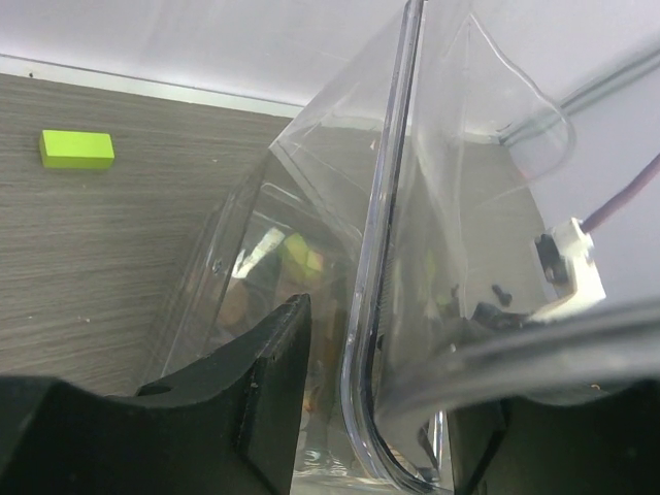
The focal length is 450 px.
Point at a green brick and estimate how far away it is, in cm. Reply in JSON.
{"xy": [73, 150], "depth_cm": 37.7}
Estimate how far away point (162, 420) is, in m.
0.048
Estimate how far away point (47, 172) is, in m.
0.379
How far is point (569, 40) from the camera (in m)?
0.670
